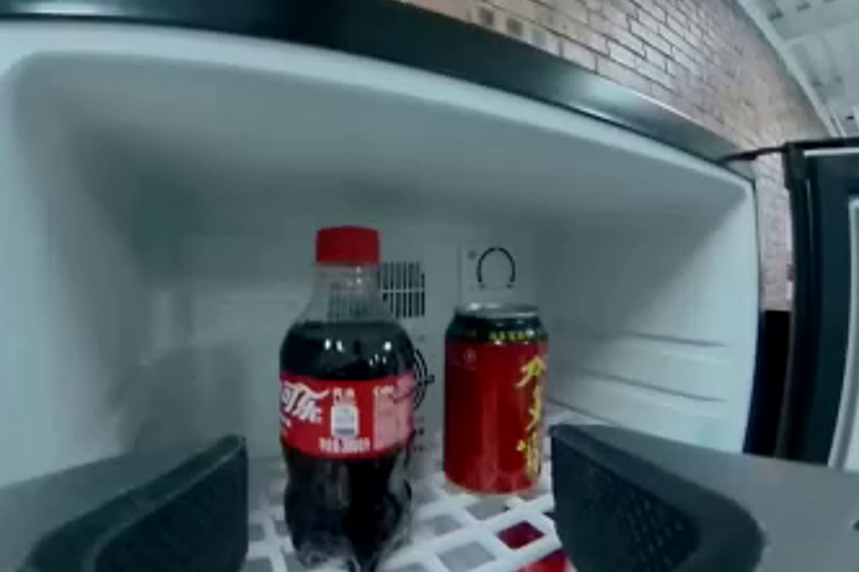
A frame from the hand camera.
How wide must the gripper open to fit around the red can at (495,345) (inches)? 2.2 inches
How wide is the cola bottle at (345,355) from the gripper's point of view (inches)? 2.2 inches
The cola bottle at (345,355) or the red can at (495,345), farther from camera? The red can
